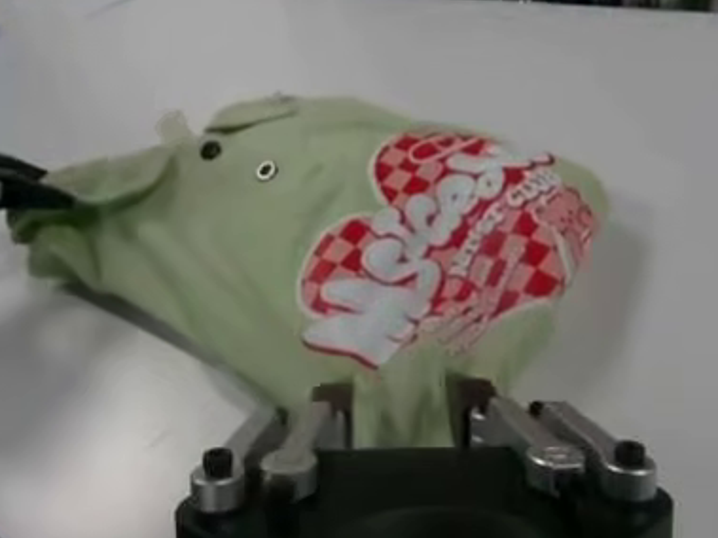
Q: Any idea how far the point at (x=105, y=508) is from the point at (x=423, y=76) (meters)? Leave out the unit.
A: 0.401
Q: Does this frame include the cloth? Return a boolean.
A: True
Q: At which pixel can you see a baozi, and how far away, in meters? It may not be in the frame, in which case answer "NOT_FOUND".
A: NOT_FOUND
Q: Let me know the depth of the point at (x=0, y=122). [meters] Leave out the unit.
A: 0.632
